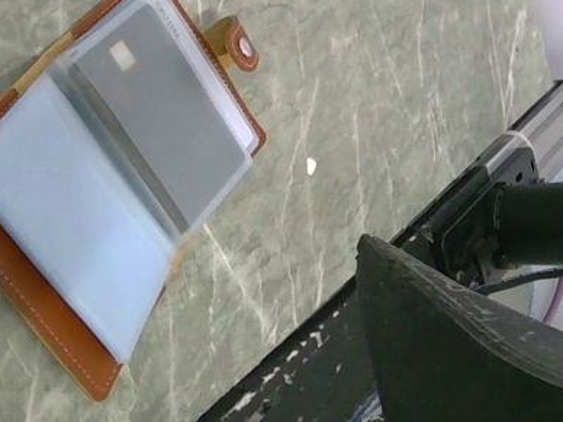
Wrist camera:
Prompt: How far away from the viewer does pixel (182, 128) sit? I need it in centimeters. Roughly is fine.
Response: approximately 27cm

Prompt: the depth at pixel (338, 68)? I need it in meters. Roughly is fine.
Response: approximately 0.39m

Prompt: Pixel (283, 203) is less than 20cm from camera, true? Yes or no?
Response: no

